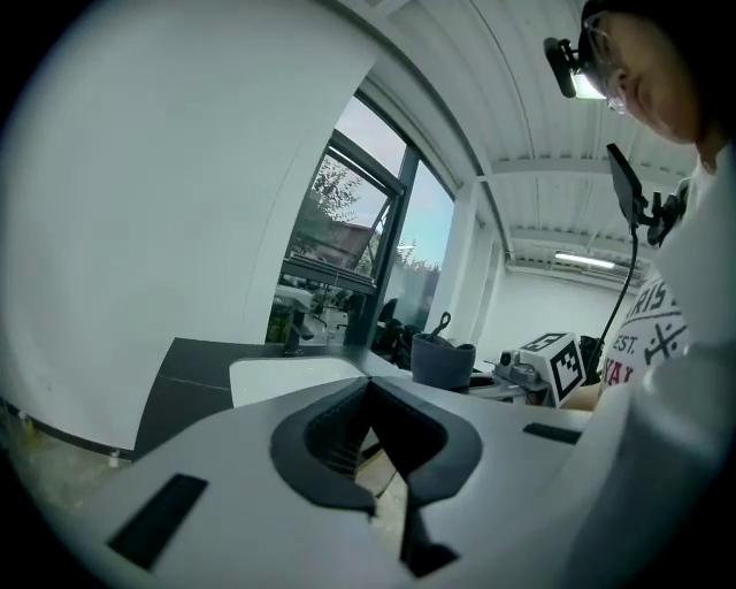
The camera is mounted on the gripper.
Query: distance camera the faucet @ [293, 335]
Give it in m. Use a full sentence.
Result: The faucet @ [293, 335] sits 0.61 meters from the camera.
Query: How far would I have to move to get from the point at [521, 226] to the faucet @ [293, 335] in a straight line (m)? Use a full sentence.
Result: As the crow flies, the point at [521, 226] to the faucet @ [293, 335] is 3.91 meters.
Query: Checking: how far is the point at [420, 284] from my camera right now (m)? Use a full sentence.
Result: Relative to the camera, the point at [420, 284] sits at a depth of 1.92 meters.
